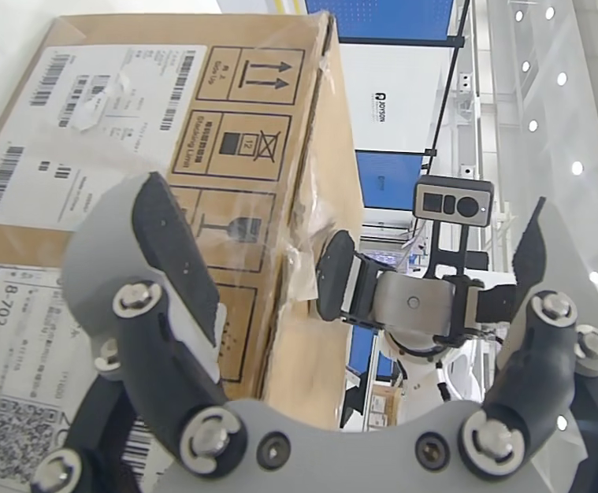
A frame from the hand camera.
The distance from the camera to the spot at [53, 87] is 0.184 metres.
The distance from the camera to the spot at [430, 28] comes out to 2.130 metres.
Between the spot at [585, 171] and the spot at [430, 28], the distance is 3.906 metres.
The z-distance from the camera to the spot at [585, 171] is 4.525 metres.
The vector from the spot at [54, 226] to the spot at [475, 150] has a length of 6.465 metres.
